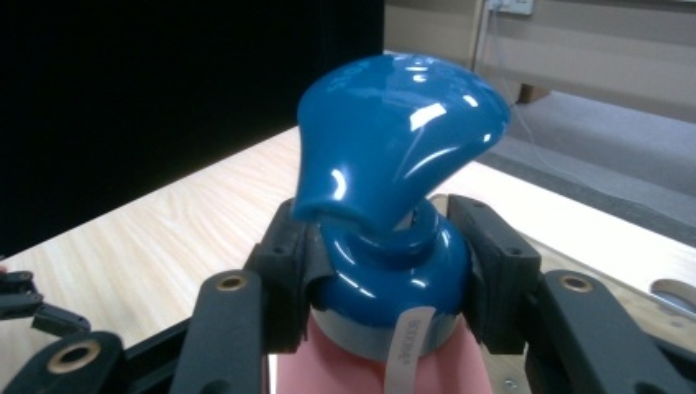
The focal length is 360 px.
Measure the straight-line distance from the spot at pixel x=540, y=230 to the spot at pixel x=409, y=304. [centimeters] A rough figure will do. I'd say 39 centimeters.
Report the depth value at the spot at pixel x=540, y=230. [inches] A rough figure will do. It's about 16 inches away.
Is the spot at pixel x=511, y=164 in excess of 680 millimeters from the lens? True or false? true
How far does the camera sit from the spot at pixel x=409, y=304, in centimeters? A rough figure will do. Roughly 7 centimeters.
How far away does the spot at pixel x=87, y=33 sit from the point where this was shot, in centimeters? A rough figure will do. 75 centimeters.
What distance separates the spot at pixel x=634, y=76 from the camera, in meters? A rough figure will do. Estimated at 1.29 meters.
